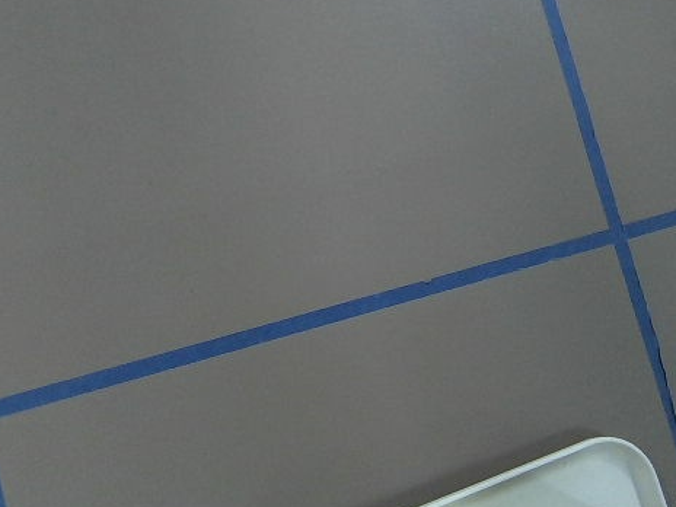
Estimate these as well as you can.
(1) Could you check if point (91, 72) is closer to the camera than 200 mm?
Solution: no
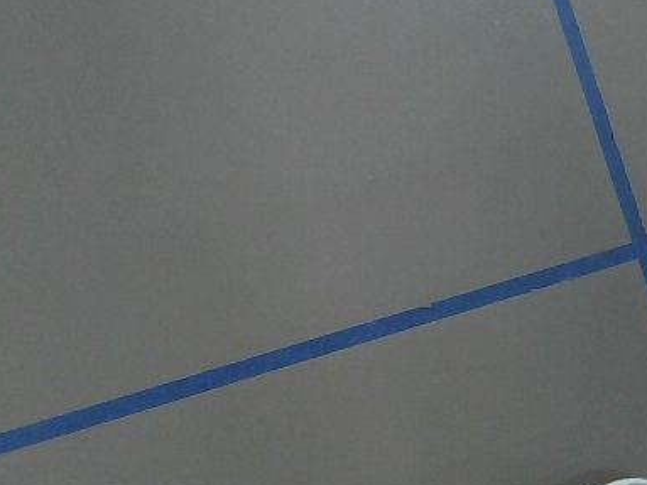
(2) Could you check if point (203, 159) is closer to the camera than 200 mm?
Solution: no
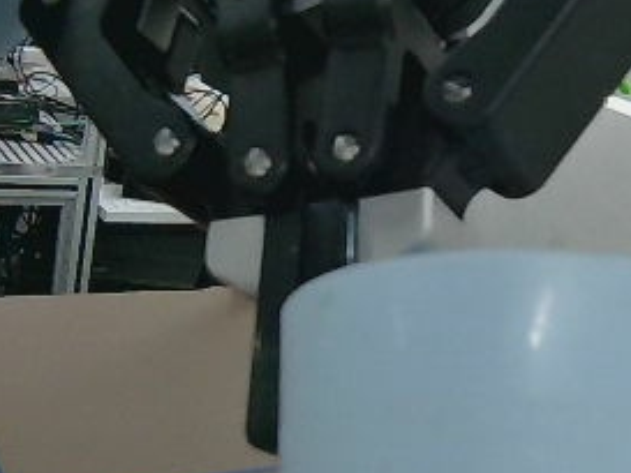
(3) Could you check if point (585, 88) is closer to the camera than 78 mm?
Solution: no
